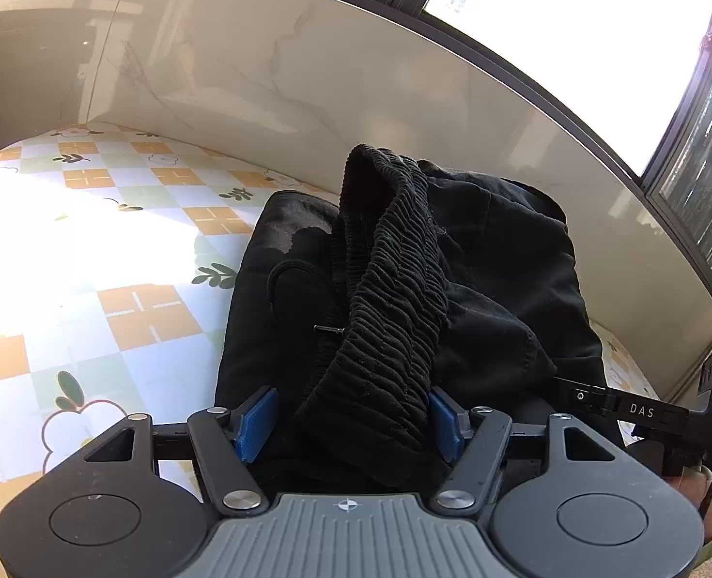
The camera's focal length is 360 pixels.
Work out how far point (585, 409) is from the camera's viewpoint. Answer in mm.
The distance from the camera to point (585, 409) is 187 mm.
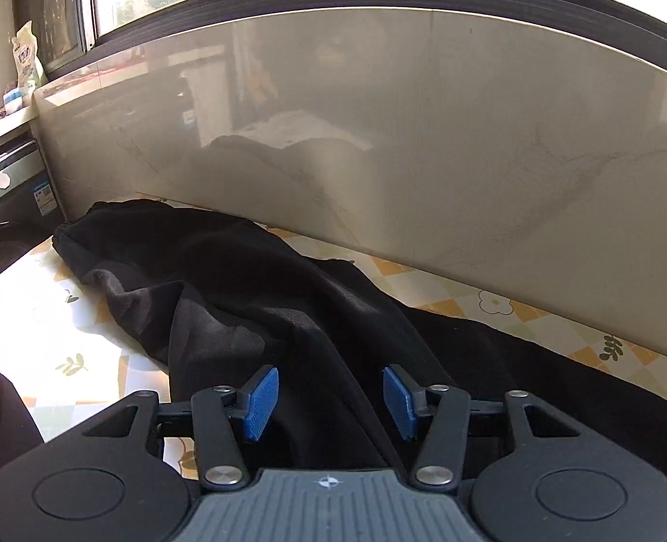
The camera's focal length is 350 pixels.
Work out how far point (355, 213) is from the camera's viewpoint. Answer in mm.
The distance from the camera to point (355, 213) is 401 mm.
